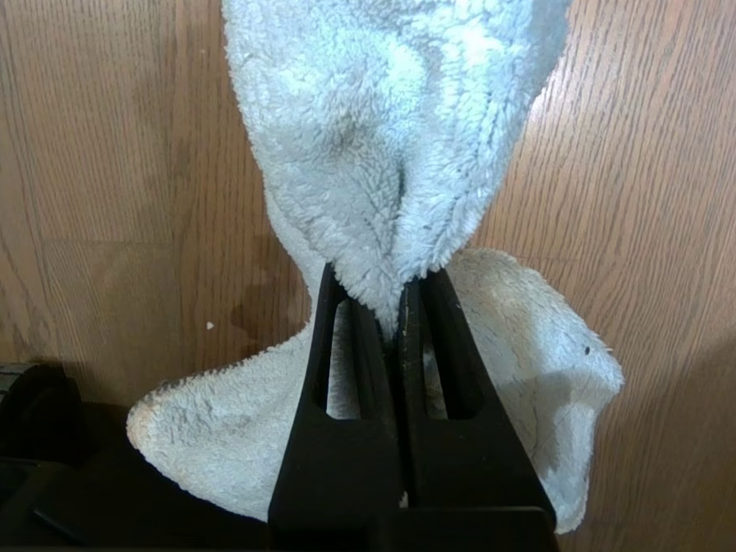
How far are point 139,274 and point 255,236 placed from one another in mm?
123

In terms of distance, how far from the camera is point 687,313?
51.2cm

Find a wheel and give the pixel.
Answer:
(0,394)

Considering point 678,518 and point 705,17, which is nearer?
point 705,17

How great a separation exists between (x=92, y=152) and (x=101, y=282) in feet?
0.415

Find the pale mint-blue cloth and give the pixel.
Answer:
(386, 123)

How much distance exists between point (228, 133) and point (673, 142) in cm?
37.3

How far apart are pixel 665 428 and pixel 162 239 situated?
54.0cm

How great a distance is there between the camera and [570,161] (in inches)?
17.89

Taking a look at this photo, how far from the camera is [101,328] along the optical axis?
519mm

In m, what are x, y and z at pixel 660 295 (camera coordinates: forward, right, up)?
(0.505, 0.269, -0.019)

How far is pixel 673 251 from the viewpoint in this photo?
1.605 ft

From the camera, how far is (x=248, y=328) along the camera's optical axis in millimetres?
518

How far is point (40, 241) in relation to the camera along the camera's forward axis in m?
0.487

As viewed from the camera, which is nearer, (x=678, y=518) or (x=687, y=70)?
(x=687, y=70)

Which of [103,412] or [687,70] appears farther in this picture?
[103,412]

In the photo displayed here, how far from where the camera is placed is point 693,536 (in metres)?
0.622

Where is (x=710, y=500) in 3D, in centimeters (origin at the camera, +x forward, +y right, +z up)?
(60.2, 37.7, -24.8)

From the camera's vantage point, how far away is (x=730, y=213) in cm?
47.7
